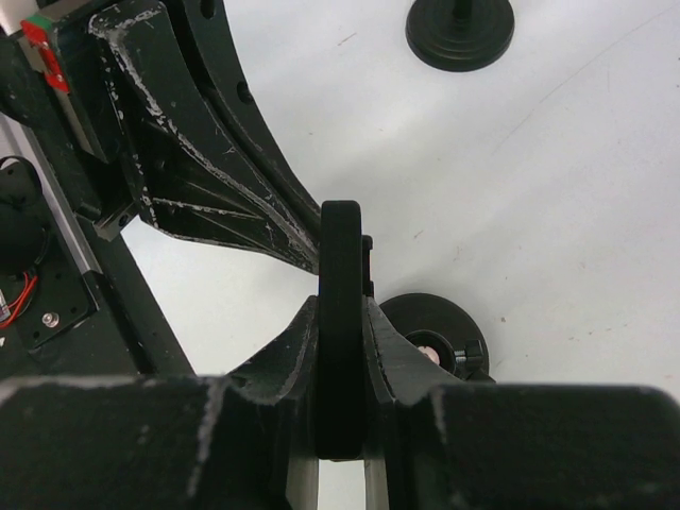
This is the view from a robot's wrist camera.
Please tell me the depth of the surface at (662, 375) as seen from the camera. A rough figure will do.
The depth is 0.33 metres.
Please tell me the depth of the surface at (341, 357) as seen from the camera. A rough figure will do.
The depth is 0.11 metres.
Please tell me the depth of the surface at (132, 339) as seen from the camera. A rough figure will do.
The depth is 0.39 metres.
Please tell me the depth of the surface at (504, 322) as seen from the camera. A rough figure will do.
The depth is 0.36 metres.
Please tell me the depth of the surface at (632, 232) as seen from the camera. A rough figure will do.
The depth is 0.37 metres.
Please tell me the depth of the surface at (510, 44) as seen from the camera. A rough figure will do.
The depth is 0.44 metres.
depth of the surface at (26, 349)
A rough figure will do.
It's about 0.38 metres away.
